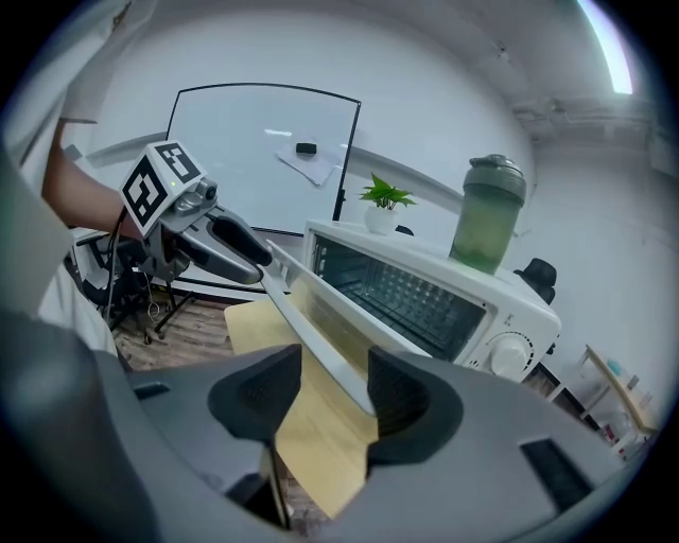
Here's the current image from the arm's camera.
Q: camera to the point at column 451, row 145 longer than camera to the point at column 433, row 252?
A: yes
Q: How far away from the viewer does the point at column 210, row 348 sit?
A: 91cm
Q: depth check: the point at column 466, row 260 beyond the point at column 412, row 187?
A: no
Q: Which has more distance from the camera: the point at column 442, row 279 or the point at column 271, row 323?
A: the point at column 271, row 323
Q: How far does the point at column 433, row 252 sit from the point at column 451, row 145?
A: 162cm
